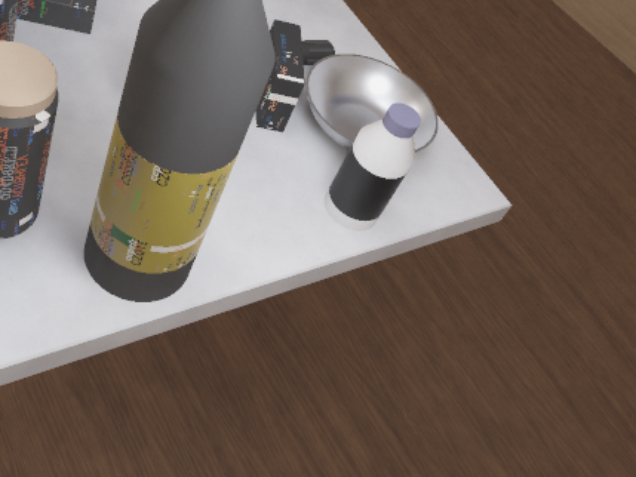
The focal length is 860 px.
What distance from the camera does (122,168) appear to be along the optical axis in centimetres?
57.5

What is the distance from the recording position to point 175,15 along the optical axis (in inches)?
19.42

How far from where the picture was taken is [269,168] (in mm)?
813

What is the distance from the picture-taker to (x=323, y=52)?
0.917 metres

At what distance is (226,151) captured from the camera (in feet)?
1.839

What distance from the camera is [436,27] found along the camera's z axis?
8.996ft

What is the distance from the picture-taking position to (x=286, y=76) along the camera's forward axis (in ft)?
2.619

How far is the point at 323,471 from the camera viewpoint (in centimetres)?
164.6

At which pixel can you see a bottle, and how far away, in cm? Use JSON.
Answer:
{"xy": [372, 169], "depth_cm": 74.2}

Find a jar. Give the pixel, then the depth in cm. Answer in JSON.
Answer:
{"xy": [5, 132], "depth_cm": 56.5}
